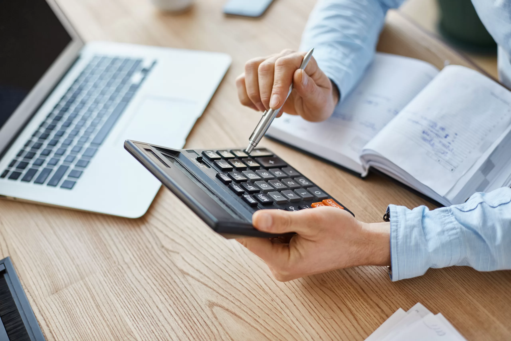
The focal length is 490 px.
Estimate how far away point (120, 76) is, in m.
0.655
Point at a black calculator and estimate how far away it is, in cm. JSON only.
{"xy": [231, 184], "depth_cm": 41.4}
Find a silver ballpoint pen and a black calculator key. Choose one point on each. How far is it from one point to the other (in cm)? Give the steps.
Silver ballpoint pen: pixel (271, 114), depth: about 49.2 cm
Black calculator key: pixel (271, 162), depth: about 49.1 cm
Gap across the image: about 4.8 cm
Depth gap = 49.2 - 49.1 = 0.1 cm
Total distance = sqrt(gap across the image^2 + depth gap^2) = sqrt(4.8^2 + 0.1^2) = 4.8 cm
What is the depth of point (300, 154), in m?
0.545
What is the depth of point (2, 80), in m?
0.575
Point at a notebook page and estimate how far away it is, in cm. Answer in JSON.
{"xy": [358, 111], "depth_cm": 55.7}
